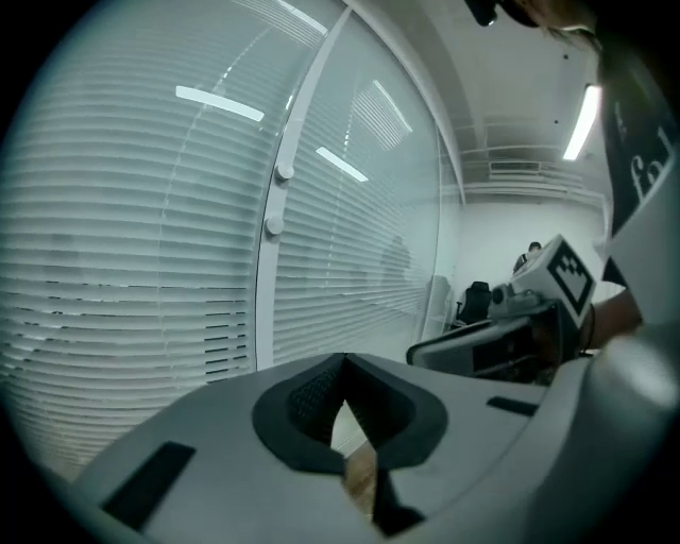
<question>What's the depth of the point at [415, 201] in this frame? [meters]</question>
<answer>0.742 m</answer>
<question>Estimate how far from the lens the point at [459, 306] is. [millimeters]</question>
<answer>2527 mm</answer>
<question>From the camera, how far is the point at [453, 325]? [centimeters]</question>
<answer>272.8 cm</answer>
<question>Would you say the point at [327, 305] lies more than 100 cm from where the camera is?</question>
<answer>no</answer>
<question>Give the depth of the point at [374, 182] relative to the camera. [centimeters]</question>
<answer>48.3 cm</answer>
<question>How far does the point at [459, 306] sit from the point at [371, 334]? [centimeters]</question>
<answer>286.6 cm</answer>
